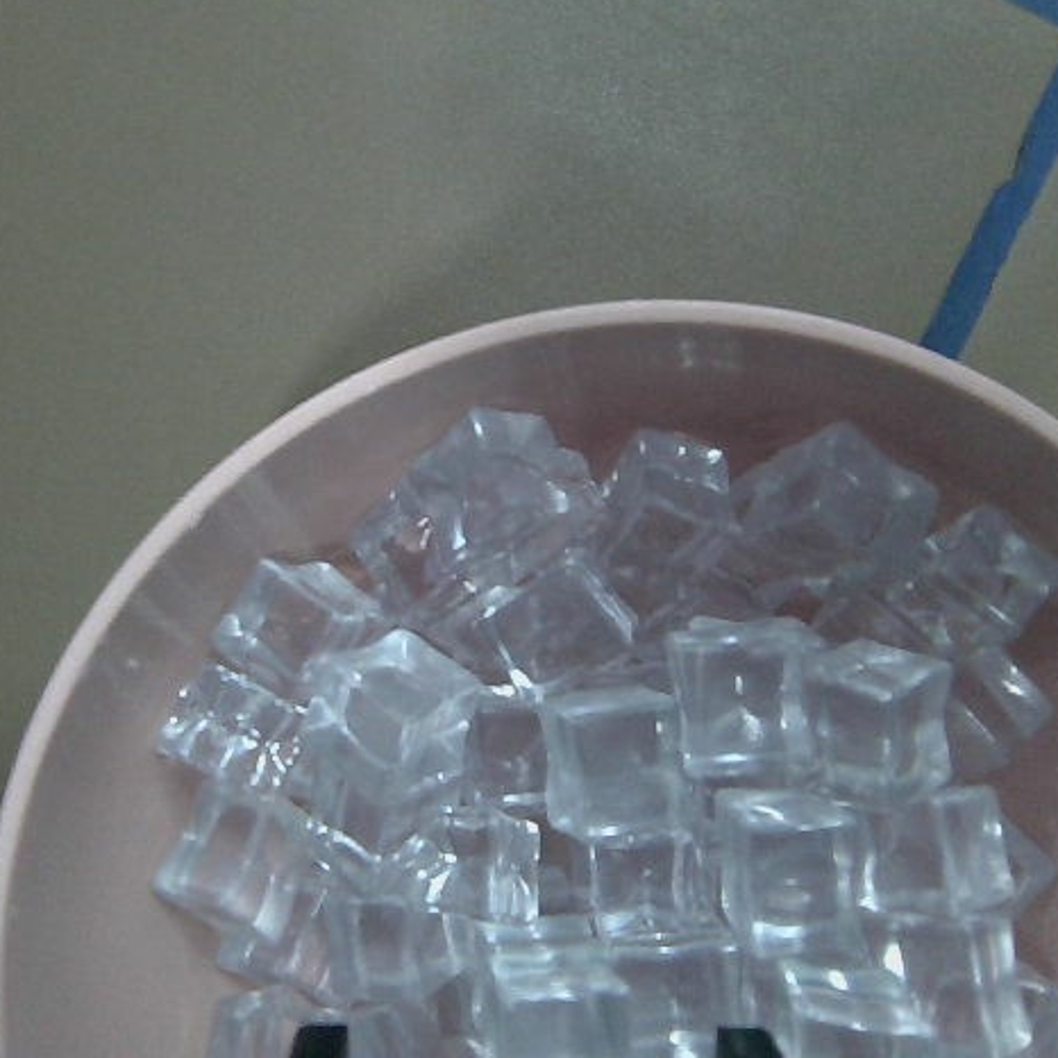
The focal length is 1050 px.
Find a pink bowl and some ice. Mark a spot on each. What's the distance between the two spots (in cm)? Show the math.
Pink bowl: pixel (91, 968), depth ~ 18.0 cm
Ice: pixel (875, 695), depth ~ 18.2 cm
Gap in the image plane ~ 14.3 cm
Depth gap = 18.2 - 18.0 = 0.2 cm
Total distance = sqrt(gap in the image plane**2 + depth gap**2) = sqrt(14.3**2 + 0.2**2) = 14.3 cm
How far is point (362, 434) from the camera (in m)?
0.167
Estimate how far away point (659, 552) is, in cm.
19.9
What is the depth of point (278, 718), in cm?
19.3
